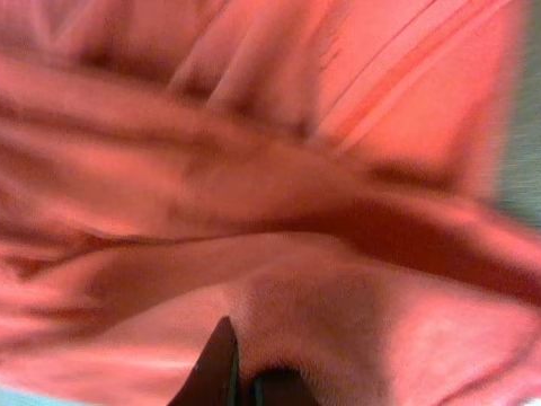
<question>Estimate the true distance between the surface at (125,100) and the surface at (463,240). Roughly is fine.</question>
<answer>~178 mm</answer>
<question>Tell me how far into the scene the surface at (125,100) sits, measured from the camera. Roughly is fine.</question>
<answer>~193 mm</answer>
<question>Figure out whether the surface at (426,275) or the surface at (82,249) is nearer the camera.</question>
<answer>The surface at (426,275)</answer>
